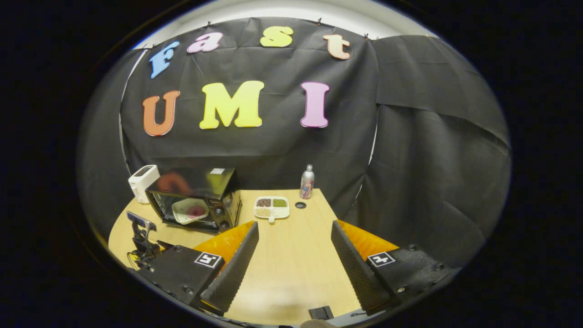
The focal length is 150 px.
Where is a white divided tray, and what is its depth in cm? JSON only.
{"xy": [266, 212], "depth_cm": 58.9}
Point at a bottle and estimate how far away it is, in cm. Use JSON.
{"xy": [308, 176], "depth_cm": 69.9}
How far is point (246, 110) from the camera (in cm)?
70.8
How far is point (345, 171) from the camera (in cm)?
96.8
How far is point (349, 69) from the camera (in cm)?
68.0
